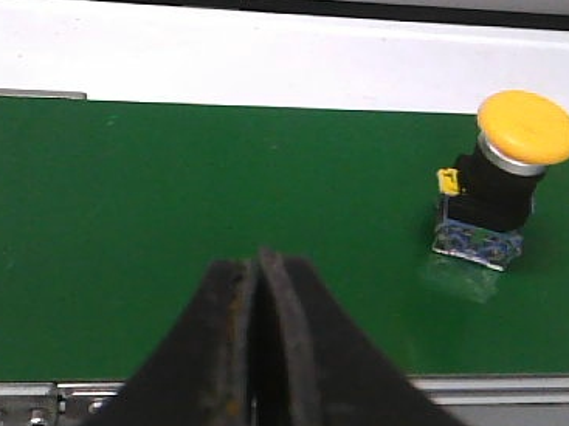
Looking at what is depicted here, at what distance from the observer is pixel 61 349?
28.4cm

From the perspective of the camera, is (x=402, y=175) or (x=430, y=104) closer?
(x=402, y=175)

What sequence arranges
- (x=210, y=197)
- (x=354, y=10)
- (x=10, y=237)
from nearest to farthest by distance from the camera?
(x=10, y=237) → (x=210, y=197) → (x=354, y=10)

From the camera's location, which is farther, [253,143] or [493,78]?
[493,78]

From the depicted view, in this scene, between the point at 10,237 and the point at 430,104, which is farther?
the point at 430,104

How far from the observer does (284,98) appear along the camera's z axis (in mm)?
497

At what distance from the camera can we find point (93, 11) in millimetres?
520

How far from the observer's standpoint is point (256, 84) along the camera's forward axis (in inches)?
19.72

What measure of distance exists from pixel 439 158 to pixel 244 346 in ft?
1.00

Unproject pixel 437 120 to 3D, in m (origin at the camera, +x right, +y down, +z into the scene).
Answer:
(0.081, -0.049, 0.401)

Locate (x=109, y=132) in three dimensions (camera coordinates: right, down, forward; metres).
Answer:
(-0.084, -0.038, 0.358)

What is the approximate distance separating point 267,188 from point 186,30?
219 mm

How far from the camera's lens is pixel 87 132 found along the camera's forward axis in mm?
355

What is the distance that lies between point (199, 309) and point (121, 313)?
0.21 meters

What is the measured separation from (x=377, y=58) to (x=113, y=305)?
0.31 m

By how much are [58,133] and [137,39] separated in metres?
0.18

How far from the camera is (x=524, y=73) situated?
55.4cm

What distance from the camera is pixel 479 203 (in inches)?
12.67

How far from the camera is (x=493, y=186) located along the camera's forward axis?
0.31 metres

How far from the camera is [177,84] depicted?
1.602 ft

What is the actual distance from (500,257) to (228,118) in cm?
14.3

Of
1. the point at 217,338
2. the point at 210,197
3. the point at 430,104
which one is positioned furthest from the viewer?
the point at 430,104

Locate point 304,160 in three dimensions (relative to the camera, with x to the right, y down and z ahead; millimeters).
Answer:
(10, -25, 367)
